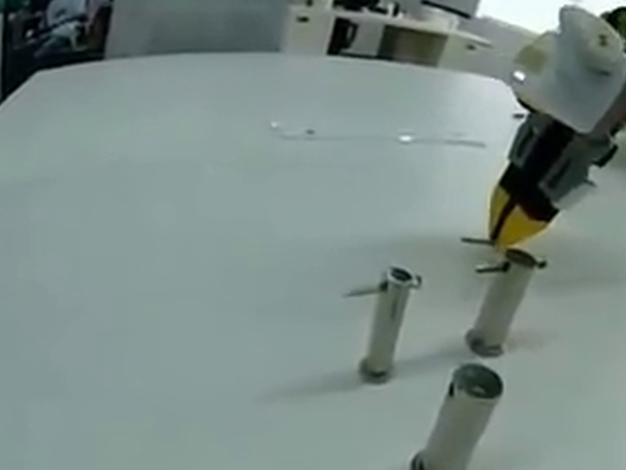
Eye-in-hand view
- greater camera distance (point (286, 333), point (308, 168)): point (308, 168)
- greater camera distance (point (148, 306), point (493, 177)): point (493, 177)
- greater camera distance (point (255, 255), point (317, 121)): point (317, 121)
